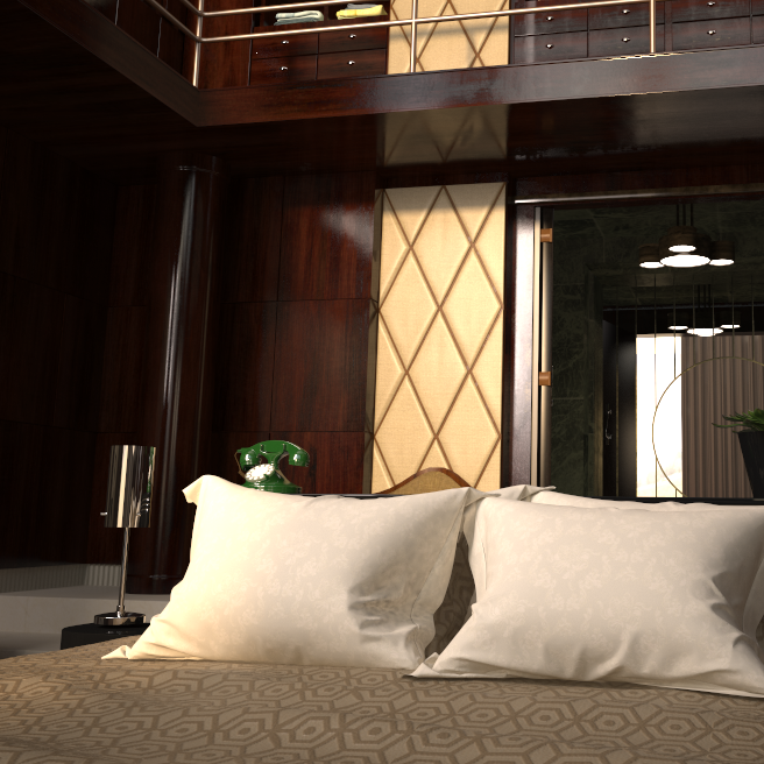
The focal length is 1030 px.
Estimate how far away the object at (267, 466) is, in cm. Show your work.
Opposite edges: (236, 461), (309, 461)
True size ≈ 17.9 cm
Size in the image = 309 - 236 = 73 px
Depth = focal length · true size / size in the image = 1030 · 17.9 / 73 = 252.6 cm
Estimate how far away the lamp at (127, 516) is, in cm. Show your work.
Opposite edges: (131, 444), (119, 626)
True size ≈ 40.7 cm
Size in the image = √((131 - 119)² + (626 - 444)²) = 182 px
Depth = focal length · true size / size in the image = 1030 · 40.7 / 182 = 230.3 cm
